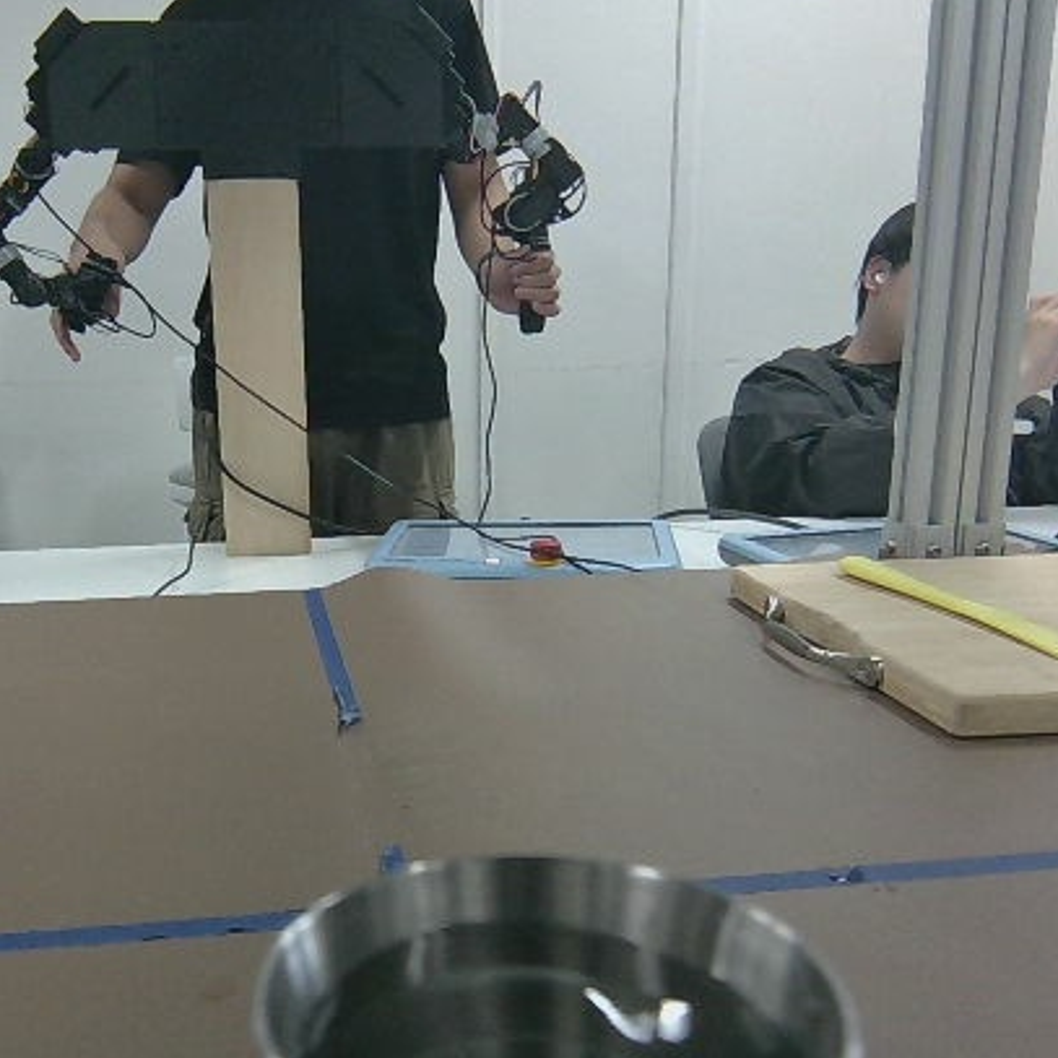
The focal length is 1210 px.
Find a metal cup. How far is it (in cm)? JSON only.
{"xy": [508, 1041], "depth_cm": 20.7}
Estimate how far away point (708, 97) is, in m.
2.58
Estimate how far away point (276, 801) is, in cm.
42.7
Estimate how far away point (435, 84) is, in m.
1.24
